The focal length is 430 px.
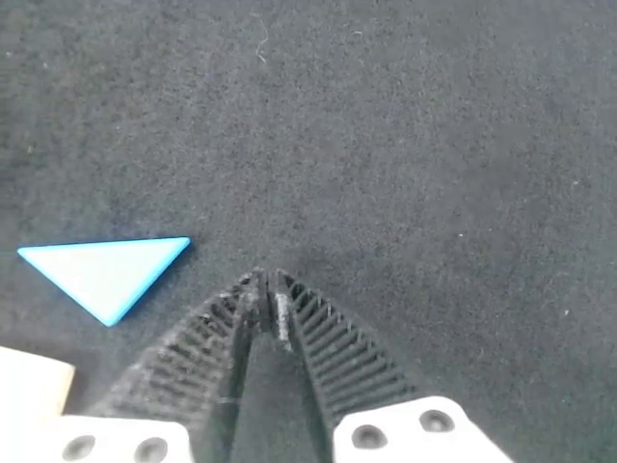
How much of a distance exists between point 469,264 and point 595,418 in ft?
0.243

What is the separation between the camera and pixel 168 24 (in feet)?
0.478

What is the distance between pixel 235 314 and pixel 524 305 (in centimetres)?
10.8

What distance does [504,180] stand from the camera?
6.35 inches

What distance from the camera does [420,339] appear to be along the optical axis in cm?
15.1

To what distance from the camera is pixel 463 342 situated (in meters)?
0.153

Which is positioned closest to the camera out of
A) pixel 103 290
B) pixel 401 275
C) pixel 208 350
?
pixel 208 350

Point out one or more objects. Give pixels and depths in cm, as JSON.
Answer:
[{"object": "blue triangle", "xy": [106, 273], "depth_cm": 12.8}]

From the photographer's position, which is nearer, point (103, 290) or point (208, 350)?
point (208, 350)

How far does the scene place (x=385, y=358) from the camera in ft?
0.305

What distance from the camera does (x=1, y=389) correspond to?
122 millimetres

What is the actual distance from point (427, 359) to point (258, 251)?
0.069m

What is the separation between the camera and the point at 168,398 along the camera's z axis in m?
0.083

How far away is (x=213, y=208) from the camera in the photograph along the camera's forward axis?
14.3 cm

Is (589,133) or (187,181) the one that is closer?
(187,181)

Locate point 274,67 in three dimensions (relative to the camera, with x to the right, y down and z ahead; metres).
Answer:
(-0.015, -0.057, 0.150)

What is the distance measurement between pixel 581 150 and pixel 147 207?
160 millimetres

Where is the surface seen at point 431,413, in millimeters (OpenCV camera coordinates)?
(21, 34, 81)
